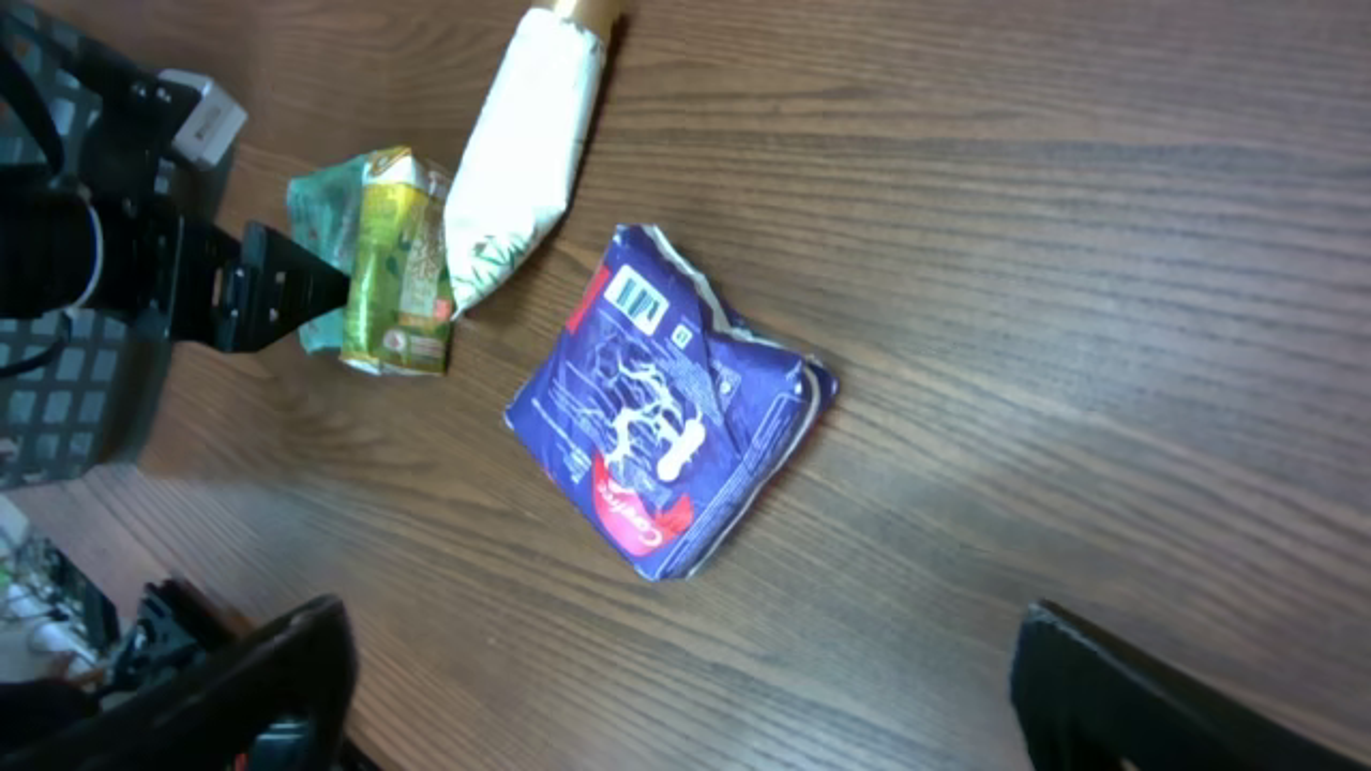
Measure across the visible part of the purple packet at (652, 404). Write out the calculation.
Physical size: about 12.2 cm
Edges: (564, 331), (757, 491)
Size in pixels = sqrt((757 - 564)^2 + (491 - 331)^2) = 251 px
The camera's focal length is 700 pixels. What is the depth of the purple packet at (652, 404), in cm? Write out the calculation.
Depth = focal length * physical size / size in pixels = 700 * 12.2 / 251 = 34.0 cm
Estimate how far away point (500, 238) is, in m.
0.396
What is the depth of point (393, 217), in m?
0.412
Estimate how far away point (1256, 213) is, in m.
0.273
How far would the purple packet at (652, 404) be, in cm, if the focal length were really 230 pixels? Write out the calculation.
Depth = focal length * physical size / size in pixels = 230 * 12.2 / 251 = 11.2 cm
